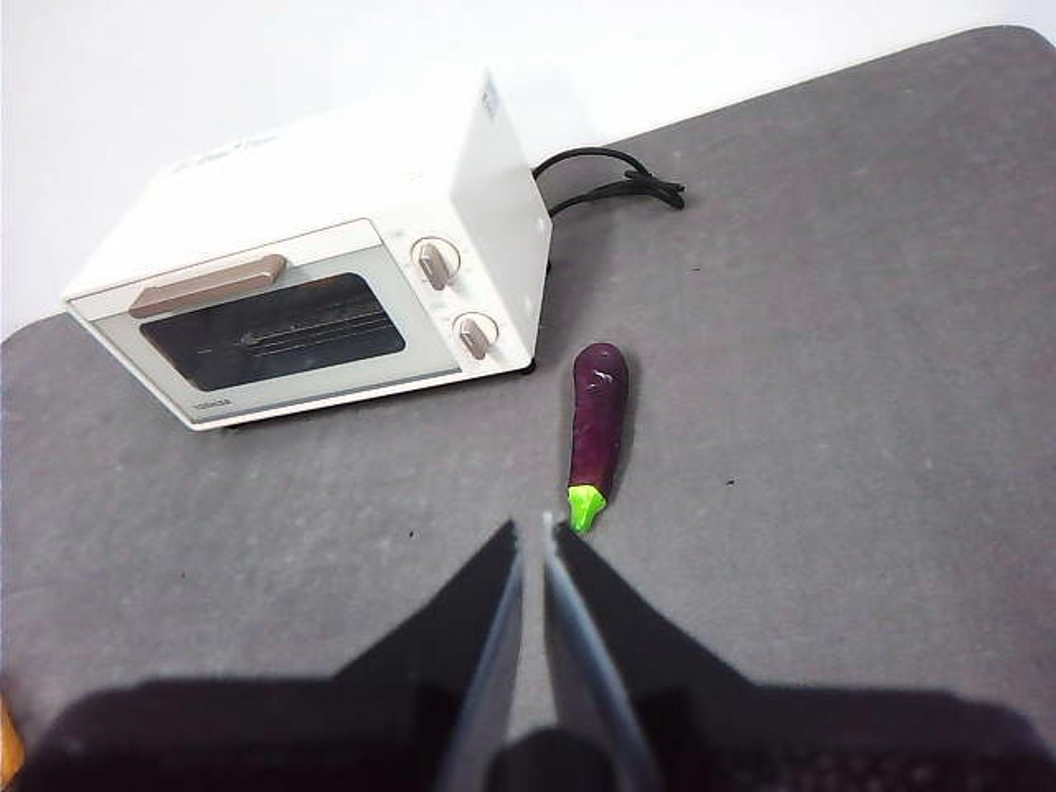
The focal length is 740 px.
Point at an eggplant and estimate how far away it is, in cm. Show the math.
Position in the image: (599, 370)
Edges: (573, 437), (619, 439)
Apparent span = sqrt((619 - 573)^2 + (439 - 437)^2) = 46 px
Actual span ≈ 3.4 cm
Distance = focal length * actual span / apparent span = 740 * 3.4 / 46 = 54.7 cm
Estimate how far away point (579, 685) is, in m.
0.094
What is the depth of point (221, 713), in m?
0.054
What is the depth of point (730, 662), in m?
0.431
